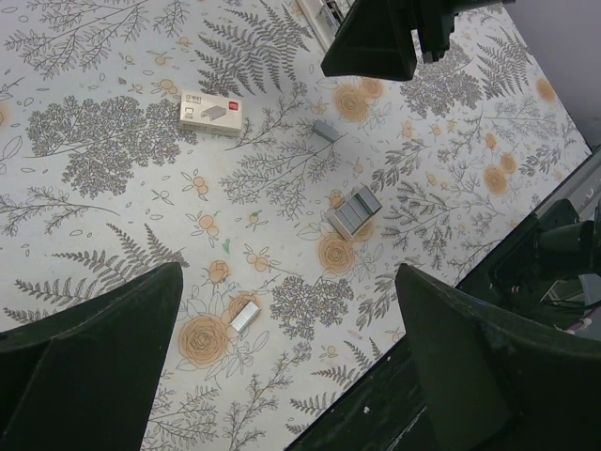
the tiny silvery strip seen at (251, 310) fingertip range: 17.7 cm.
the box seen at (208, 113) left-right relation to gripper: Left.
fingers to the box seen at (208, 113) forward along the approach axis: 20.4 cm.
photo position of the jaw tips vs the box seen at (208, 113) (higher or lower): Lower.
